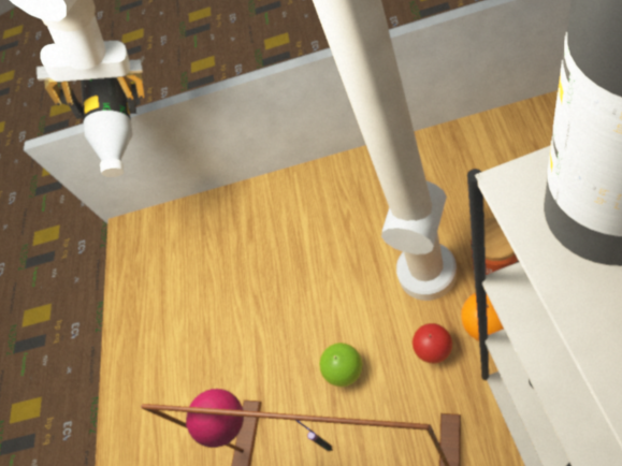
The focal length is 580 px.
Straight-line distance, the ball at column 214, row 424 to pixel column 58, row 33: 47.4 cm.
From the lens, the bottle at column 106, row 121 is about 82.3 cm away.
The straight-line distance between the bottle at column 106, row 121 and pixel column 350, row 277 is 47.9 cm.
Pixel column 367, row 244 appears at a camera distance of 106.3 cm.
